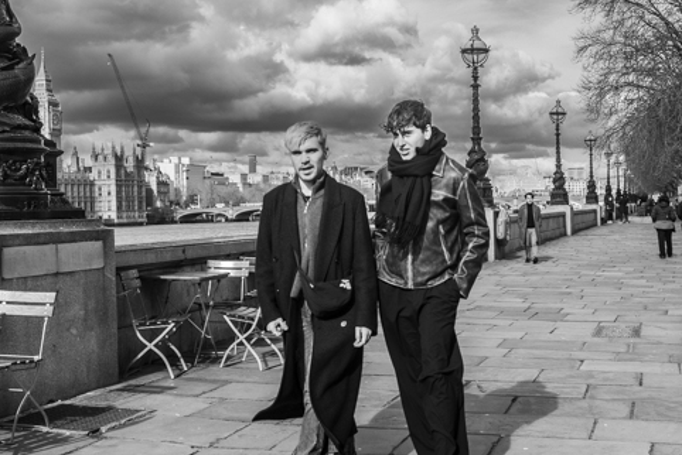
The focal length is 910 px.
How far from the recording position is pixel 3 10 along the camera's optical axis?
7.06 metres

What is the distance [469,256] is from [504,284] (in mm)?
12697

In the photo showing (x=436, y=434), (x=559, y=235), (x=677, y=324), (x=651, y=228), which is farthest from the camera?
(x=651, y=228)

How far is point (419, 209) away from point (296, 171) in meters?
0.62

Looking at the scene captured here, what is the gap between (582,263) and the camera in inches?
853

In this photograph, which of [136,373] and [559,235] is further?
[559,235]

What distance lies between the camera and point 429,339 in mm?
4091

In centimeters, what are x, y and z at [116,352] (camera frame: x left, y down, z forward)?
(179, 101, 763)

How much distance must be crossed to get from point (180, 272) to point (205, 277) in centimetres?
87

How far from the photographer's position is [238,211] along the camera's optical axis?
44.7 metres

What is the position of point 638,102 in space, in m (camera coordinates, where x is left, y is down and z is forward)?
(-10.63, -4.49, 31.57)

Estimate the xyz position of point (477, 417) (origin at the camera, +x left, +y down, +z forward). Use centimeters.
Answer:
(-93, 130, 613)

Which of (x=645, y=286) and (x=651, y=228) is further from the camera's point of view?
(x=651, y=228)

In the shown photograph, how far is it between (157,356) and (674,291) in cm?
920

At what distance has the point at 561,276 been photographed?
1806 centimetres

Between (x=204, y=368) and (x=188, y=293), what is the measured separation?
1071 mm

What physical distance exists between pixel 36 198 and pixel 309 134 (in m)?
3.33

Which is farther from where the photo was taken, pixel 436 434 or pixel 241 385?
pixel 241 385

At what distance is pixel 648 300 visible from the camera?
43.5 feet

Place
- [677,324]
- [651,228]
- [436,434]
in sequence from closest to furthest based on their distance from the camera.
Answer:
[436,434], [677,324], [651,228]

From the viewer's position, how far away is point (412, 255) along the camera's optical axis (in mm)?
4175

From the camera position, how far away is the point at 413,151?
4.19 meters

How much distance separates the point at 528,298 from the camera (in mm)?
14019
